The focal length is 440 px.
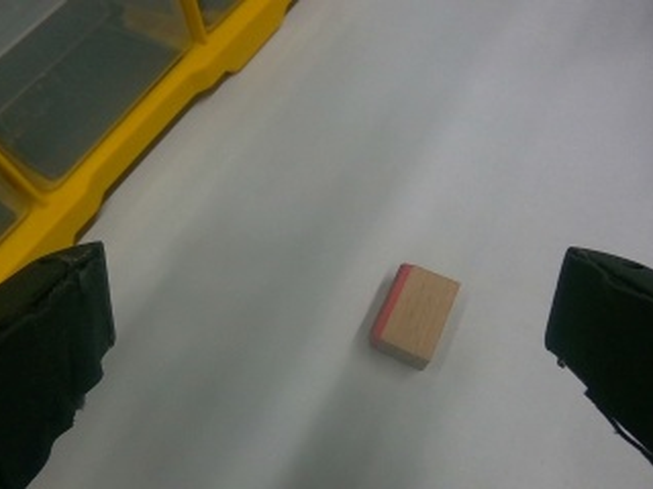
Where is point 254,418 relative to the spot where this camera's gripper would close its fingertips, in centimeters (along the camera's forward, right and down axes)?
(5.7, -2.8, 6.0)

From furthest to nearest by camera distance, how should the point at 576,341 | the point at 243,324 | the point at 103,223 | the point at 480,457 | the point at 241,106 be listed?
the point at 241,106 > the point at 103,223 > the point at 243,324 > the point at 480,457 > the point at 576,341

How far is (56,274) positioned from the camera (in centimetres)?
7.0

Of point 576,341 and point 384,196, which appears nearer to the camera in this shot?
point 576,341

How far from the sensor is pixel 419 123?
24.1 cm

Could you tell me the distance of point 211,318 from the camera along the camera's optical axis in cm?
19.0

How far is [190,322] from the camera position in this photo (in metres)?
0.188

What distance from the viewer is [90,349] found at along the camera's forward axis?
7.5 centimetres

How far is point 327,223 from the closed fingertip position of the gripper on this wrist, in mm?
100

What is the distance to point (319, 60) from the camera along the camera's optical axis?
0.265 m

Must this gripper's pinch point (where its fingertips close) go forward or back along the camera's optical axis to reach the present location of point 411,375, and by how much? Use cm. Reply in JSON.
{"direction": "forward", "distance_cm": 6.5}

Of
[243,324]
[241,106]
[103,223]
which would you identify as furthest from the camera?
[241,106]

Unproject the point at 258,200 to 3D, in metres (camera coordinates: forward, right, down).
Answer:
(0.218, -0.034, -0.022)

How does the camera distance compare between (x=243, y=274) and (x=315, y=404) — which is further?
(x=243, y=274)

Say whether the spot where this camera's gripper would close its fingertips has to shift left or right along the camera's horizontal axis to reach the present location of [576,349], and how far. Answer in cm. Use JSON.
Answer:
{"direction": "right", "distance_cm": 4.6}

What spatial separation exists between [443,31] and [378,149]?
0.332 ft

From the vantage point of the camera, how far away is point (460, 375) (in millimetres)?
179

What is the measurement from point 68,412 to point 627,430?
0.299 ft

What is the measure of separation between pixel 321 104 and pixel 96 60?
0.116 meters

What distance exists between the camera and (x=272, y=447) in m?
0.166

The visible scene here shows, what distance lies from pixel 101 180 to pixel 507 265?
0.628 ft

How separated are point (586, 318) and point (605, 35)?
25.8cm

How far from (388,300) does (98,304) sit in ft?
0.398

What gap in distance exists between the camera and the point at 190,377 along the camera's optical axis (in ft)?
0.583

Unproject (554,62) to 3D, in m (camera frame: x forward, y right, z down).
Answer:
(0.261, 0.128, -0.103)

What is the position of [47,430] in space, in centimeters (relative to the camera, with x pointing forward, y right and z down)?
(6.4, -4.3, 2.9)

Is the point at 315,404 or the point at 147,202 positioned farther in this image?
the point at 147,202
